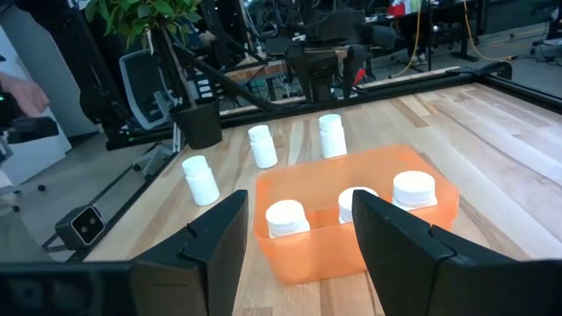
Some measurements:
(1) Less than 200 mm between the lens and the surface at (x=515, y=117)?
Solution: No.
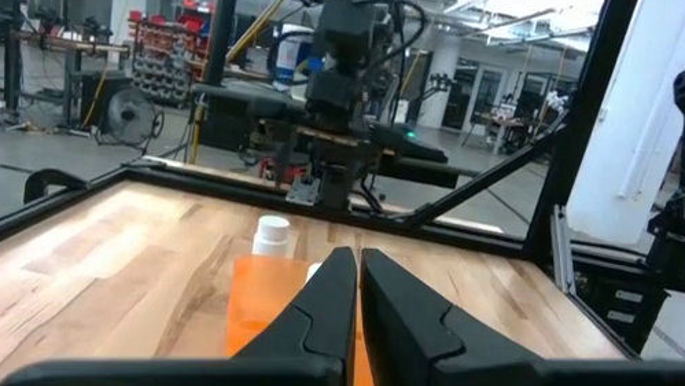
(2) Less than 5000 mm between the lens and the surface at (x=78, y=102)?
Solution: Yes.
